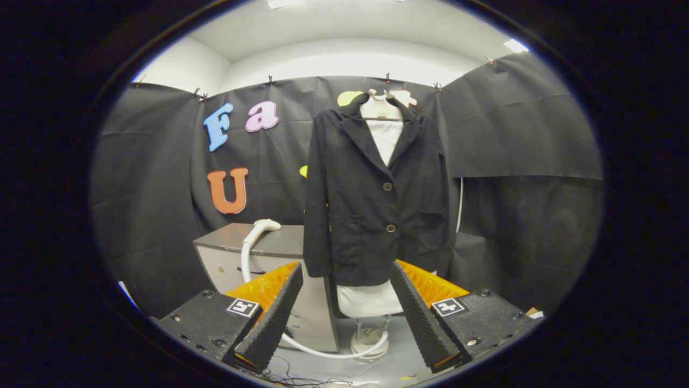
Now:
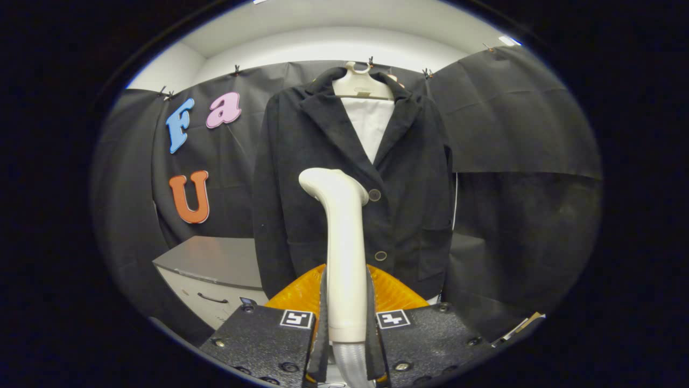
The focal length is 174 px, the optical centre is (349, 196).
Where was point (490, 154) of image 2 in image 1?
[487, 161]
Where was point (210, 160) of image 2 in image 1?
[249, 159]
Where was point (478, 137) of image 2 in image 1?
[478, 146]
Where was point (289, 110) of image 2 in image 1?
[332, 128]
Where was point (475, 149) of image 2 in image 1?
[475, 156]
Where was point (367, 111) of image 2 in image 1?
[384, 130]
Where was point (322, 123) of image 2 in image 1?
[355, 139]
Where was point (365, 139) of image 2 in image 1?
[382, 150]
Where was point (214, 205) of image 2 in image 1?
[251, 198]
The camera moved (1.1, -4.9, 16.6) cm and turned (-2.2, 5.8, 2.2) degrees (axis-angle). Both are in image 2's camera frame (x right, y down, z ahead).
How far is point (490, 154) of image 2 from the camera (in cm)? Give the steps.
Same point in image 1: (487, 161)
Lens distortion: too large to triangulate
Estimated depth: about 52.8 cm
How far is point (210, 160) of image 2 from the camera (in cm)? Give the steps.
Same point in image 1: (249, 159)
Lens distortion: too large to triangulate
Estimated depth: about 62.3 cm
